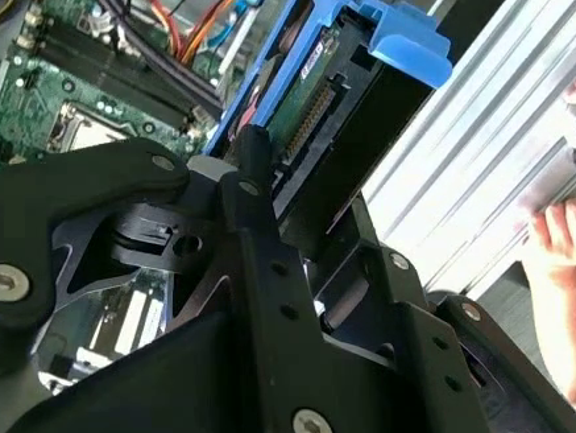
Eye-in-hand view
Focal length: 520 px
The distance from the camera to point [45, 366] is 38.8 cm.
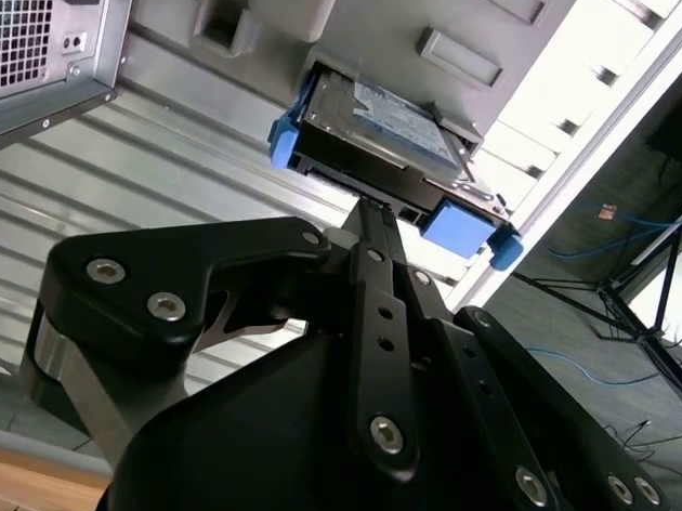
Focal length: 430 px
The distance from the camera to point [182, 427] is 6.0 cm.
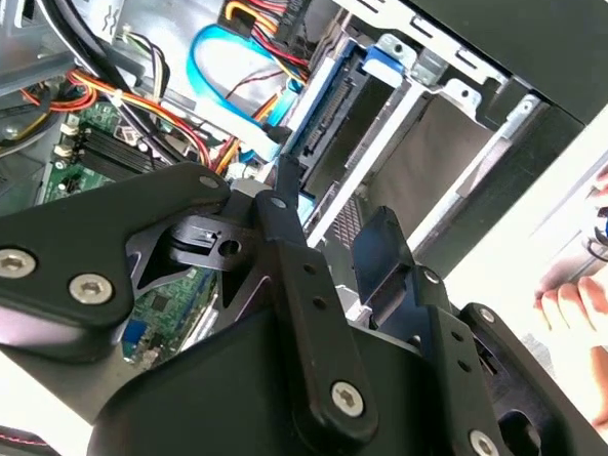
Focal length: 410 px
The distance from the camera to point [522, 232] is 39.6 cm.
